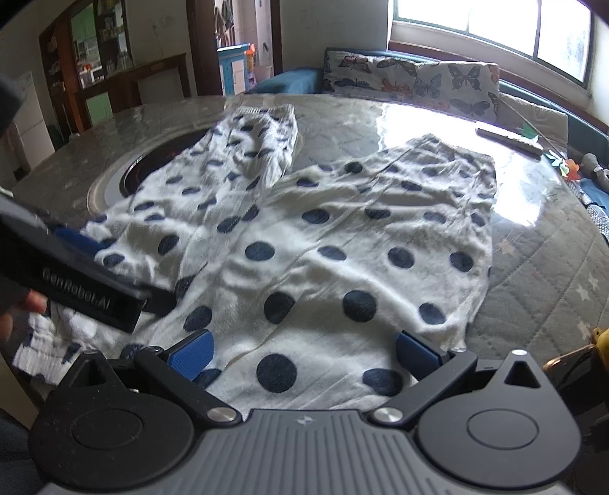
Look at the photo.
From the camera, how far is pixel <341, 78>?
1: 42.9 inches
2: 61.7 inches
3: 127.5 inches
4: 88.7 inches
2: 61.7 inches
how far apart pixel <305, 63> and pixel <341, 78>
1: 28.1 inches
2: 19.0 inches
2: 19.0 inches
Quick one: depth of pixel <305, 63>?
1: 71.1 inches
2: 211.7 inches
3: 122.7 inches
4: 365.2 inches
1: 71.1 inches
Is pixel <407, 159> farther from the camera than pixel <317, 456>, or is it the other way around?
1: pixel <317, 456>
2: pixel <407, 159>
2: pixel <407, 159>
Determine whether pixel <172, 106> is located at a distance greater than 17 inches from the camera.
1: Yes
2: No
1: Yes
